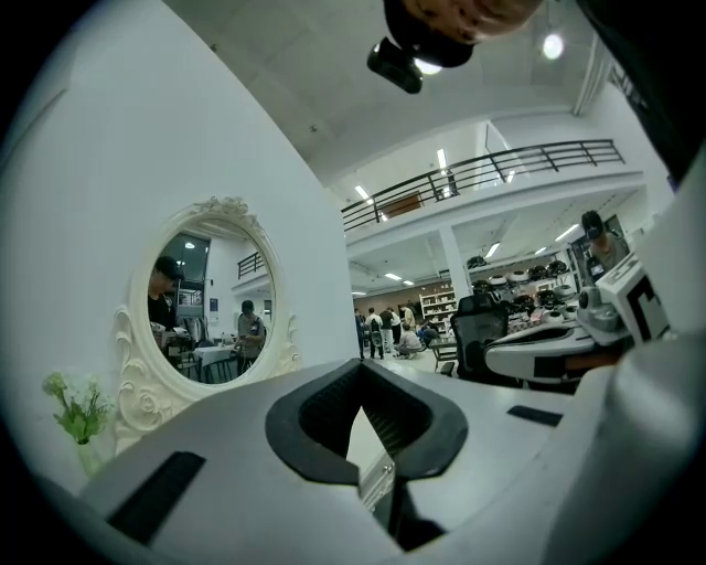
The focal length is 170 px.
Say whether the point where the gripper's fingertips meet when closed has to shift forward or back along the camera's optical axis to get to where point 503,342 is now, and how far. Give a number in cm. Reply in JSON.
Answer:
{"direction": "forward", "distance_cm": 2.7}

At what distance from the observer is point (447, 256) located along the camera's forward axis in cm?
246.6

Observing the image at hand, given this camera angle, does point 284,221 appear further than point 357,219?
No

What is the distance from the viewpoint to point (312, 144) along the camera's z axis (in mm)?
3690

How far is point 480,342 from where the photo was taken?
119.9 centimetres

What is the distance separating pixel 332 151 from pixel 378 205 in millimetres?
2250

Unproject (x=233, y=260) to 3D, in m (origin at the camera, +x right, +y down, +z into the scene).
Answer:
(-0.456, -0.075, 0.540)

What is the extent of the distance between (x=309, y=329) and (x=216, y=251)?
1.684ft

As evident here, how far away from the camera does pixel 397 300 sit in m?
5.542

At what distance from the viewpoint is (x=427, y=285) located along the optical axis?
5574 millimetres

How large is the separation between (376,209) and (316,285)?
2944mm

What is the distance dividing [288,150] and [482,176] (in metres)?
3.650

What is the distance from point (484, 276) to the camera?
2.470 metres

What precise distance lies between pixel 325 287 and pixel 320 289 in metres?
0.058

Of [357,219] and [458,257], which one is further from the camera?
[357,219]

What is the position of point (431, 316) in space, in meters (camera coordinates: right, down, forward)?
(2.629, 1.216, 5.430)

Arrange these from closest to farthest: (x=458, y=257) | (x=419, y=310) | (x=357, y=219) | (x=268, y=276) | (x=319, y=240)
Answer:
(x=268, y=276) → (x=319, y=240) → (x=458, y=257) → (x=357, y=219) → (x=419, y=310)

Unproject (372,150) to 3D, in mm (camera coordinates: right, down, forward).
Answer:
(412, -3281, 3562)

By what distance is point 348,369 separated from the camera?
0.091m

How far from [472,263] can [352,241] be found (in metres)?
2.283

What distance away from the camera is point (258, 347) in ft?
1.823

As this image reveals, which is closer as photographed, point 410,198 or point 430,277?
point 410,198

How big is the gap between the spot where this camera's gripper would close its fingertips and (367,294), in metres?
5.542

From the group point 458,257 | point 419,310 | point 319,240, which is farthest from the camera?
point 419,310

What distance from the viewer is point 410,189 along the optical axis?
3.019 m

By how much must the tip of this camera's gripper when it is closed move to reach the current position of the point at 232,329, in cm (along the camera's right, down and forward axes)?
(-43.4, 11.3, 37.8)

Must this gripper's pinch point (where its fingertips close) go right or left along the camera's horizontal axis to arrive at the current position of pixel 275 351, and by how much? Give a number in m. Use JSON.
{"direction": "left", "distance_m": 0.312}
